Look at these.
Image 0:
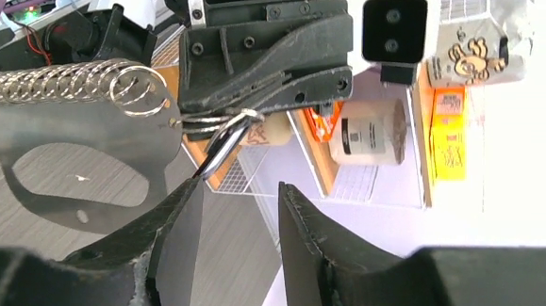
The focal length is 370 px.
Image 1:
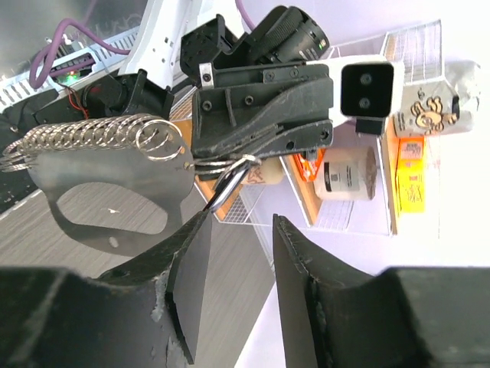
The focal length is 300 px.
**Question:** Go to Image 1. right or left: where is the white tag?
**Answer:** Right.

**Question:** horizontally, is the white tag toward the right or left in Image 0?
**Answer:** Right.

